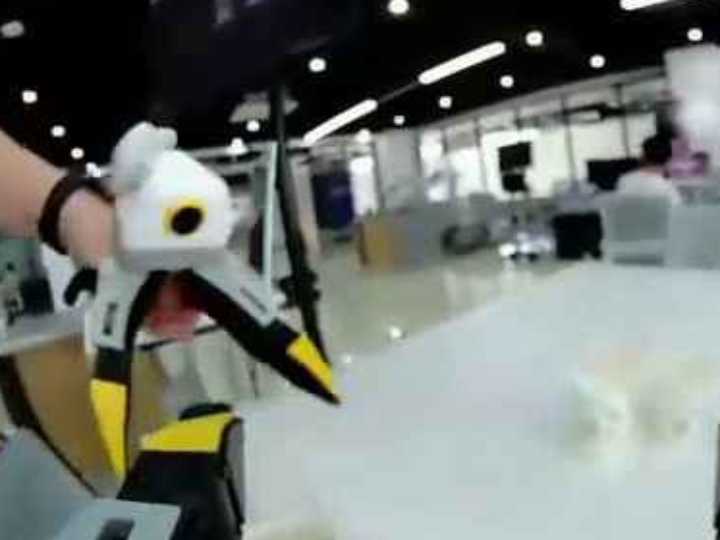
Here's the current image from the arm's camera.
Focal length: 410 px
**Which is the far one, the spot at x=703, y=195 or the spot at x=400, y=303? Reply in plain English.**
From the camera's viewpoint, the farther of the spot at x=703, y=195 and the spot at x=400, y=303 is the spot at x=400, y=303.

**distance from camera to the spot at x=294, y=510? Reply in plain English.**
The distance between the lens and the spot at x=294, y=510 is 0.38 m.

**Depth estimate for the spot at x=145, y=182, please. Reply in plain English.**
In camera coordinates, the spot at x=145, y=182 has a depth of 0.22 m.

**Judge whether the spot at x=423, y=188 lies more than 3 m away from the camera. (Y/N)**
Y.

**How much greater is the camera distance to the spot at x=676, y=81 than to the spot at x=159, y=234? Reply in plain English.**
From the viewpoint, the spot at x=676, y=81 is farther than the spot at x=159, y=234 by approximately 3.29 m.

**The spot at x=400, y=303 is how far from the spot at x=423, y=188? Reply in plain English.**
The distance of the spot at x=423, y=188 from the spot at x=400, y=303 is about 2.03 m.

